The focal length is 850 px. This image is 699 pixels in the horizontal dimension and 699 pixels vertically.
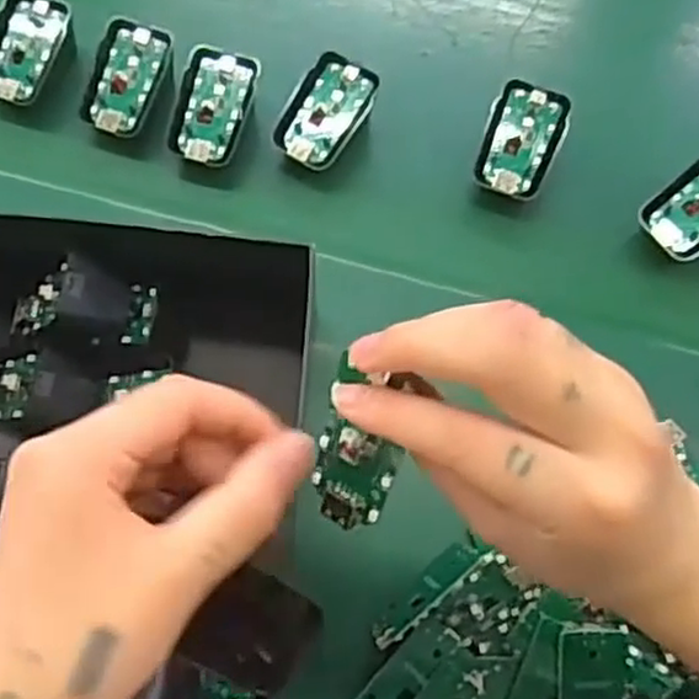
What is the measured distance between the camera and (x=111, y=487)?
0.26 m

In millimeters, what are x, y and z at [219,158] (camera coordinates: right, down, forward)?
(-77, -114, 500)

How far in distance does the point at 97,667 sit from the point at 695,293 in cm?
43.0

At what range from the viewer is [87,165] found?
515 millimetres

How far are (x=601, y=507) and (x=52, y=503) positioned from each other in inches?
6.18

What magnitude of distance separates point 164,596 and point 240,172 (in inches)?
12.78

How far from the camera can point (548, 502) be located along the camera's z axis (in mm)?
240

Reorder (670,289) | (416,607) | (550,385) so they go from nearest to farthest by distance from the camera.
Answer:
(550,385) → (416,607) → (670,289)

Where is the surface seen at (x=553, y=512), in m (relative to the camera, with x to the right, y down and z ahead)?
(0.057, 0.045, 0.241)

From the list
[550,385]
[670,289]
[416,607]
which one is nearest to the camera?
[550,385]

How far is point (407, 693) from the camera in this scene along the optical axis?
40.8 cm

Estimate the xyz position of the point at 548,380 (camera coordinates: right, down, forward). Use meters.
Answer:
(0.055, 0.008, 0.238)

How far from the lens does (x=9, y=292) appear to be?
1.519 feet

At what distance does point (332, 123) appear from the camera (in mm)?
502

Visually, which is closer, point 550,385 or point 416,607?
point 550,385

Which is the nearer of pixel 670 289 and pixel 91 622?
pixel 91 622

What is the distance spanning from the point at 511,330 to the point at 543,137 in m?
0.29

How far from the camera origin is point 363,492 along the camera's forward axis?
0.29m

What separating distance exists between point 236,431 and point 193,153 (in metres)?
0.26

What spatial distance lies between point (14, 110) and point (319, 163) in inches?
7.61

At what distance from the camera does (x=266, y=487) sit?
26.5 centimetres

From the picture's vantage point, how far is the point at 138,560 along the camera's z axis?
24.9 cm
